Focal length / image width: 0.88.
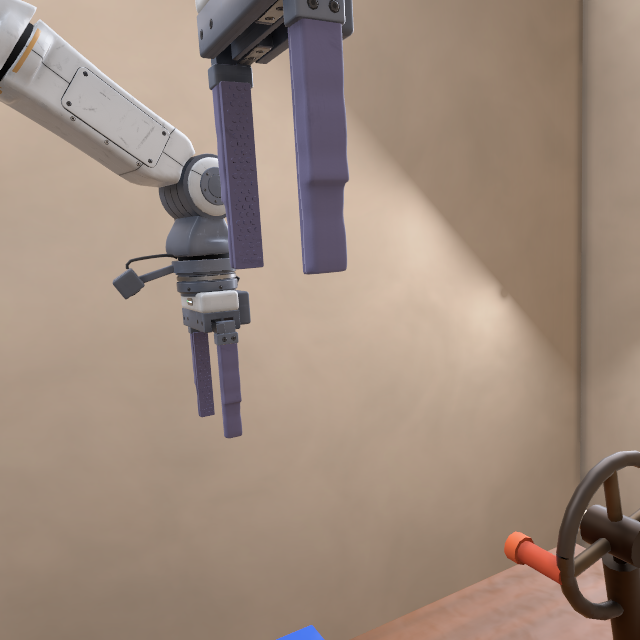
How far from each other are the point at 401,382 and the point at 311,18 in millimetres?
1367

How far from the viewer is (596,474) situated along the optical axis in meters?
0.55

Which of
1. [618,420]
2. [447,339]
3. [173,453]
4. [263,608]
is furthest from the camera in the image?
[618,420]

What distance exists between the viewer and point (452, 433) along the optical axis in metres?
1.64

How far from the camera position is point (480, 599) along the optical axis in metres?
0.77

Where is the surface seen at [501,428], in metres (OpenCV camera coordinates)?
(0.558, 0.333, 1.737)

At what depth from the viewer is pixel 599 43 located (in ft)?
5.59

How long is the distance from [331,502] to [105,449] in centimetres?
59.0

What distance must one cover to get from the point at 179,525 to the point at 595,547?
37.55 inches

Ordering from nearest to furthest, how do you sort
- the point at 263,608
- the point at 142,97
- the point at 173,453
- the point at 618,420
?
the point at 142,97, the point at 173,453, the point at 263,608, the point at 618,420

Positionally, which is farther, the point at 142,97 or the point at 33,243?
the point at 142,97

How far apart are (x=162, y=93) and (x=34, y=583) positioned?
102.8 centimetres

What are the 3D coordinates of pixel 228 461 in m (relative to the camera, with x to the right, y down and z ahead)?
(-0.213, 0.329, 1.314)

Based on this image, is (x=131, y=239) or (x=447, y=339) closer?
(x=131, y=239)

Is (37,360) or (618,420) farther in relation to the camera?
(618,420)

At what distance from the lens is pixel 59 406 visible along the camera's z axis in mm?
1129

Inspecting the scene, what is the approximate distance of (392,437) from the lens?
60.54 inches

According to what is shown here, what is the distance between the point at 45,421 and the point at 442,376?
1.01 metres

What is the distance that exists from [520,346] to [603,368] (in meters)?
0.31

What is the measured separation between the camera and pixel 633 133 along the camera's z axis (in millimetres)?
1644

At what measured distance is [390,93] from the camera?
1.43 m

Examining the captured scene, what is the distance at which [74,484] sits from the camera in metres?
1.16

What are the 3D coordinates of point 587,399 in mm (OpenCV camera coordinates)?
(891, 265, 1883)
